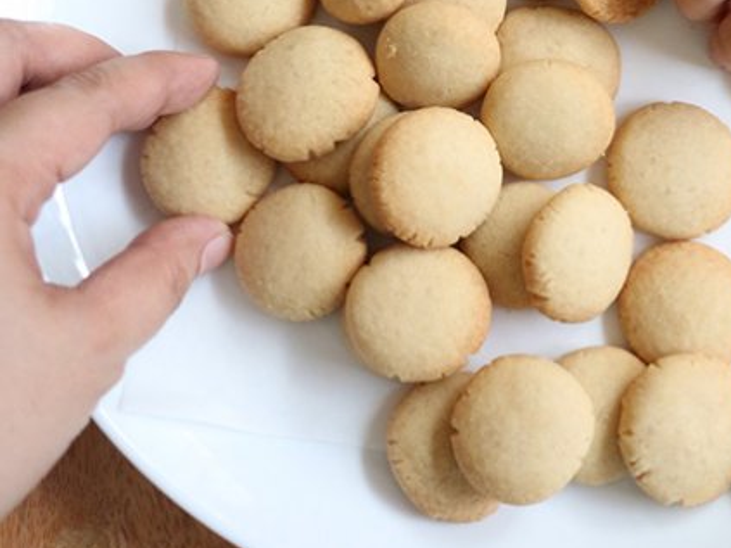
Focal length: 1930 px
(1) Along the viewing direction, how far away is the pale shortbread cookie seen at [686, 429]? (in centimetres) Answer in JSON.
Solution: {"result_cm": 42.3}
